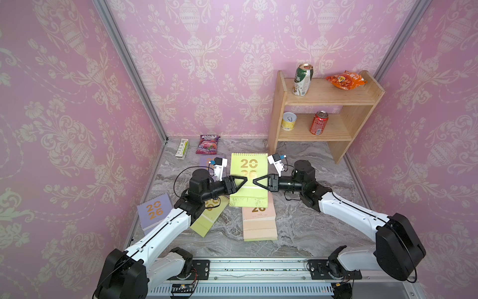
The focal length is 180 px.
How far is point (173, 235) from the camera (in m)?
0.517
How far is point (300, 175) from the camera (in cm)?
63.1
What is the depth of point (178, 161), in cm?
111.0
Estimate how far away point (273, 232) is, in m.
0.830
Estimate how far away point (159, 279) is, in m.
0.535
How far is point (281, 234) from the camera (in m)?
0.845
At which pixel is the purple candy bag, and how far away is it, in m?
(207, 145), 1.146 m
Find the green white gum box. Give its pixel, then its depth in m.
(181, 152), 1.095 m
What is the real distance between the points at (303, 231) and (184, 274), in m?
0.530
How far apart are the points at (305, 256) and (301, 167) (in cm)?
42.9
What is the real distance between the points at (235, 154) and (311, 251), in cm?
53.5
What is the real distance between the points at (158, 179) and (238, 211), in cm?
48.9
